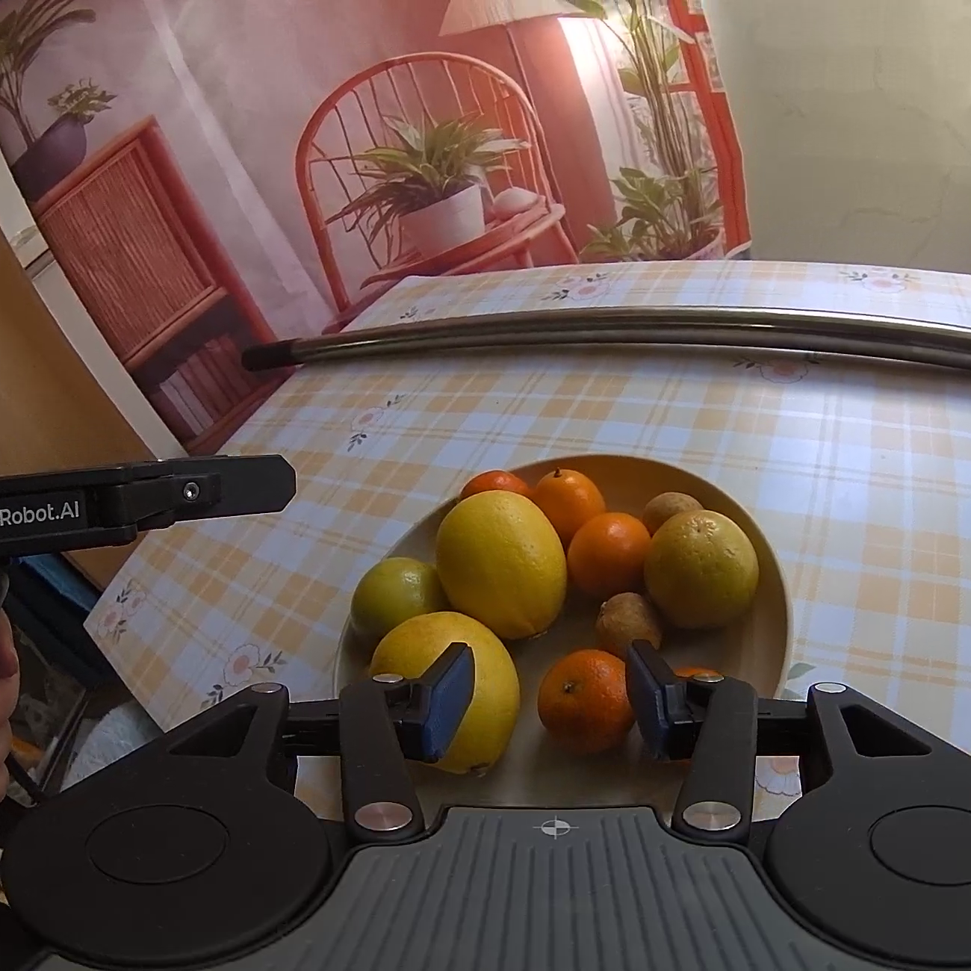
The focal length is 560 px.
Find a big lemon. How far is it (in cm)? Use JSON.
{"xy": [500, 559], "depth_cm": 21.7}
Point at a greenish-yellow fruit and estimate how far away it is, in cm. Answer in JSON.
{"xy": [702, 567], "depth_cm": 19.8}
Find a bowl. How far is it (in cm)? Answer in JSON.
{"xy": [777, 598], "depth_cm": 20.1}
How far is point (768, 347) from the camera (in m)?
0.341
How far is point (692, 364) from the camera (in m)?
0.361
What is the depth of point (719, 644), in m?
0.215
